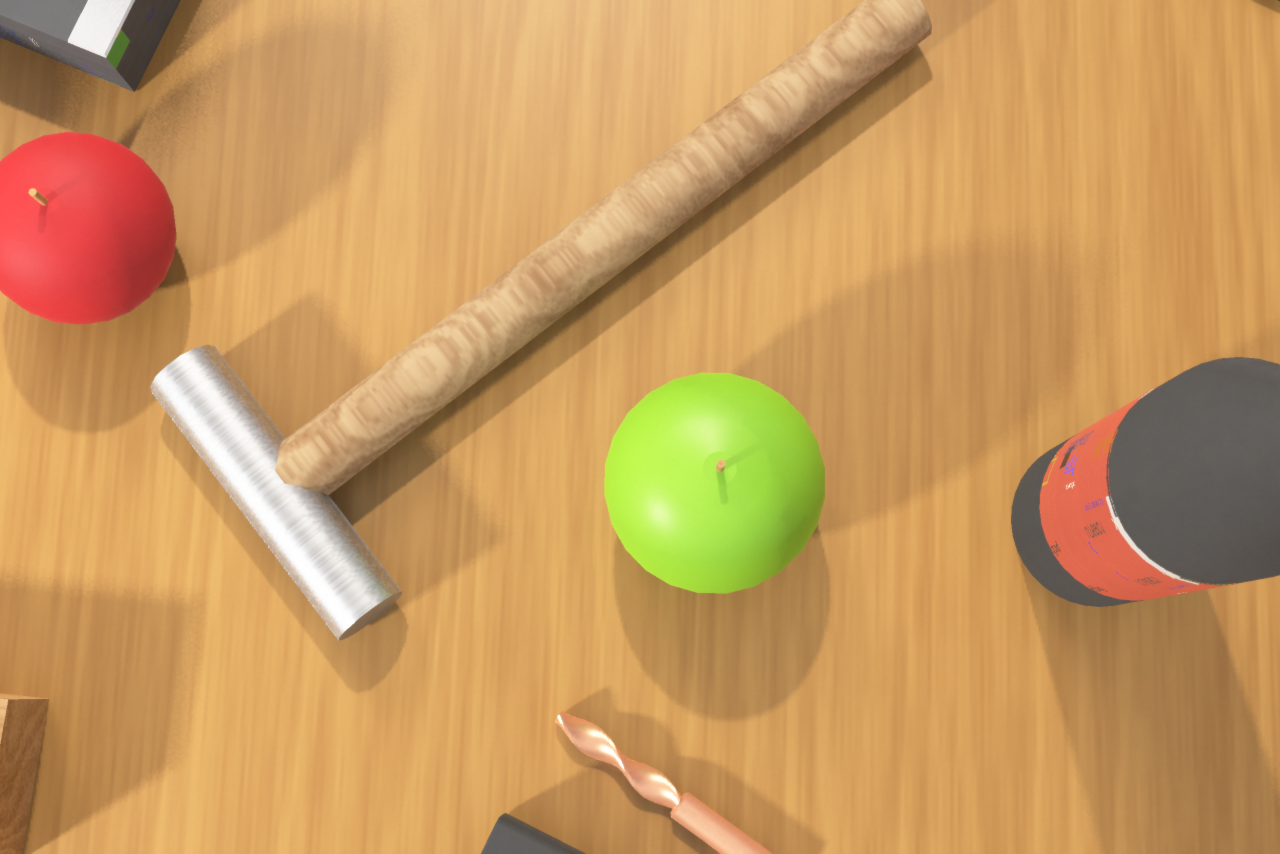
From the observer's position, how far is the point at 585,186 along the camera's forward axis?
57.3 cm

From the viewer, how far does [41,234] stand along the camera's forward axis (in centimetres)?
50.7

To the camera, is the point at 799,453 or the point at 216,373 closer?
the point at 799,453

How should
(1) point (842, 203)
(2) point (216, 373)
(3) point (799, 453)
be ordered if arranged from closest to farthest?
(3) point (799, 453)
(2) point (216, 373)
(1) point (842, 203)

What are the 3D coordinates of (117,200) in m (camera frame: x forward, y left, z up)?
(0.515, 0.173, 0.075)

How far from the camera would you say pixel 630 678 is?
54.3 cm

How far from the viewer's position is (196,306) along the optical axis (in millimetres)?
565

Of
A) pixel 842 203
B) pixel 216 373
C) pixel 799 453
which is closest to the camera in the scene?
pixel 799 453

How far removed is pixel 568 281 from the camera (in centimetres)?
54.2

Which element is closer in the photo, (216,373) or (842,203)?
(216,373)

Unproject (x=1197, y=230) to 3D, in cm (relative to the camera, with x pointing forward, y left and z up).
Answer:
(57.1, -20.4, 7.2)

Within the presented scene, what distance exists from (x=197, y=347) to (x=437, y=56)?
14.2cm

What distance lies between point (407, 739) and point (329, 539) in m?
0.08

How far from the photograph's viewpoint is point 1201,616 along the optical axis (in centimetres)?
54.7

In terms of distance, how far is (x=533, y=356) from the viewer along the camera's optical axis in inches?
22.13

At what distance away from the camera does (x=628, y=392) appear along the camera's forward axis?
56.0cm

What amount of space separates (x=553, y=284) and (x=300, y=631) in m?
0.15

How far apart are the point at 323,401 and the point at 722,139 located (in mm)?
170

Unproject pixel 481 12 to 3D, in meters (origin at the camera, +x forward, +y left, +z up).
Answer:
(0.584, 0.059, 0.155)

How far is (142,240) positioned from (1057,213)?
0.32m

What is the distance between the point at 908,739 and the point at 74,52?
0.38 meters

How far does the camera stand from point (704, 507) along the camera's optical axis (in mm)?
486
